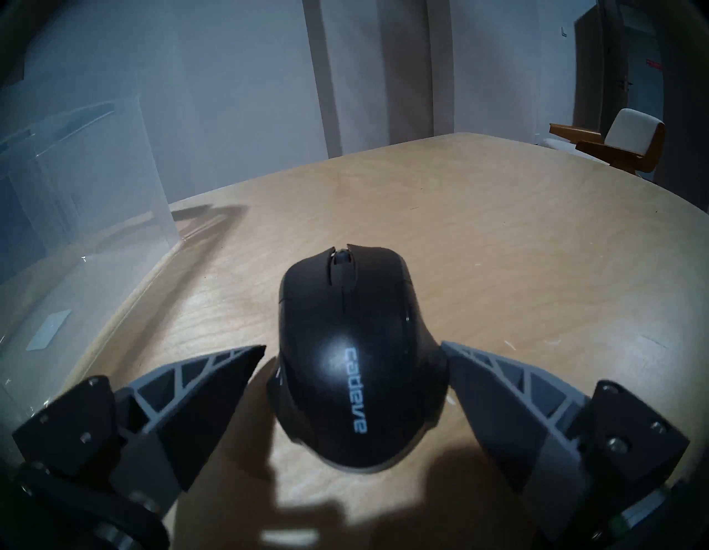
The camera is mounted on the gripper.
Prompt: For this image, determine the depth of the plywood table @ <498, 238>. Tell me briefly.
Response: Depth: 19.2 centimeters.

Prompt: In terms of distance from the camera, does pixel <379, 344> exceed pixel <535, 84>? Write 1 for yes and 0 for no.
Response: 0

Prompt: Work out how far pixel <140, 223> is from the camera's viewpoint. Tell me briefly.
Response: Somewhere near 19.9 centimeters.

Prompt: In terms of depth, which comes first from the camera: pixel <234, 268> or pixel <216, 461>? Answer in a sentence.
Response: Pixel <216, 461> is in front.

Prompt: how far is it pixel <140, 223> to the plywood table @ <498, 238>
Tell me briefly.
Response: roughly 28.0 centimeters

